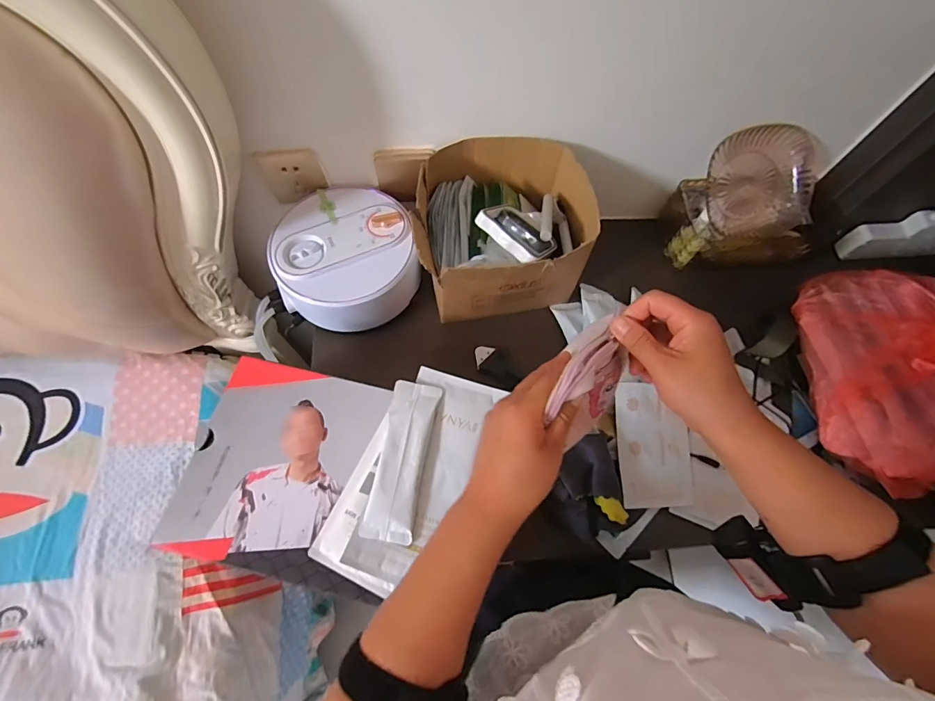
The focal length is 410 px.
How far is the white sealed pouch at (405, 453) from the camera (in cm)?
43.2
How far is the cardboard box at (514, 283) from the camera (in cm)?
58.6
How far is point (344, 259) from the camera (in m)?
0.55
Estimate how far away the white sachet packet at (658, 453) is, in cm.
53.2
